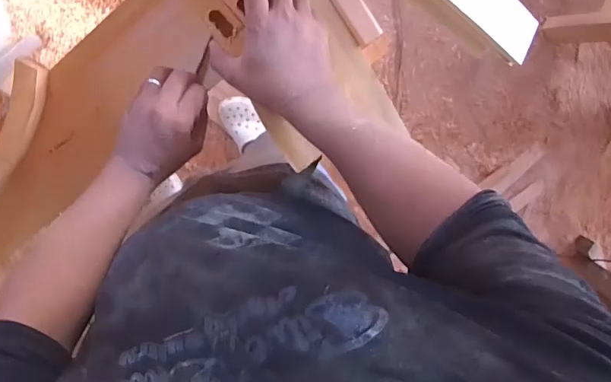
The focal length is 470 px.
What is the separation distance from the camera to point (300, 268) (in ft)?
1.006

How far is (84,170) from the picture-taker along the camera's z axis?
0.540 m

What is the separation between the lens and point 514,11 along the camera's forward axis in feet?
1.756

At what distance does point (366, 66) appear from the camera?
530 millimetres

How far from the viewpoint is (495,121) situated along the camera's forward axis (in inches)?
61.21

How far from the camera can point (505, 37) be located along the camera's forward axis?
1.795 feet

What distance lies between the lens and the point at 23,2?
3.400 feet

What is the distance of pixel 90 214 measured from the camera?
0.413m

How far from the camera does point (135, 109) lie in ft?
1.526
